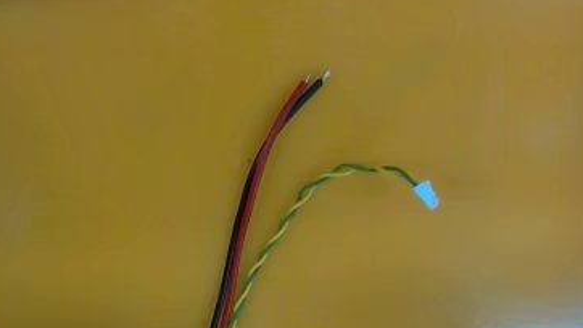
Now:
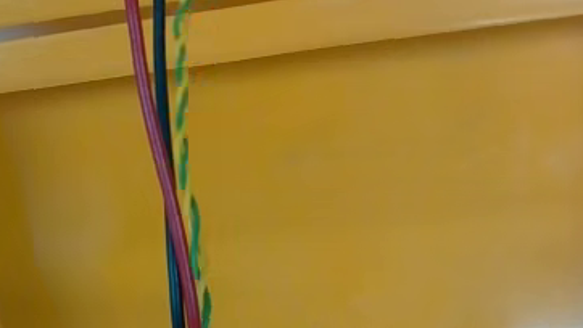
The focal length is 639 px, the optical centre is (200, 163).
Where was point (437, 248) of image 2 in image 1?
[374, 262]
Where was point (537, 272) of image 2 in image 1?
[520, 301]
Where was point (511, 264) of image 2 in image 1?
[483, 288]
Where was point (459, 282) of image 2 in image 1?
[406, 312]
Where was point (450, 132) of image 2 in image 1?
[397, 87]
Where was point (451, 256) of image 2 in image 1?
[396, 274]
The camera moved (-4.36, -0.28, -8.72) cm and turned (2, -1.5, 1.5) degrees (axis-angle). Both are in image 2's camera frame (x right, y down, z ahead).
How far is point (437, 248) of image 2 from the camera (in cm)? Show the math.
In image 1: (374, 262)
Lens distortion: small
With the camera's turn undone = (374, 262) rotated by (-2, 1.5, -1.5) degrees = (396, 281)
Parallax in x = 396 - 437 = -41 px
Pixels from centre = 396 - 200 = 196 px
Depth = (focal length × move right - pixels from centre × move ahead) / parallax = (639 × (-4.36) - 196 × (-8.72)) / (-41) = (-2786.04 - (-1709.12)) / (-41) = -1076.92 / (-41) = 26.3 cm
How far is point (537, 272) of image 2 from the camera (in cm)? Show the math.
In image 1: (520, 301)
Lens distortion: small
With the camera's turn undone = (520, 301) rotated by (-2, 1.5, -1.5) degrees = (548, 318)
Parallax in y = 318 - 272 = 46 px
Pixels from centre = 318 - 163 = 155 px
Depth = (focal length × move down - pixels from centre × move ahead) / parallax = (639 × (-0.28) - 155 × (-8.72)) / 46 = (-178.92 - (-1351.6)) / 46 = 1172.68 / 46 = 25.5 cm
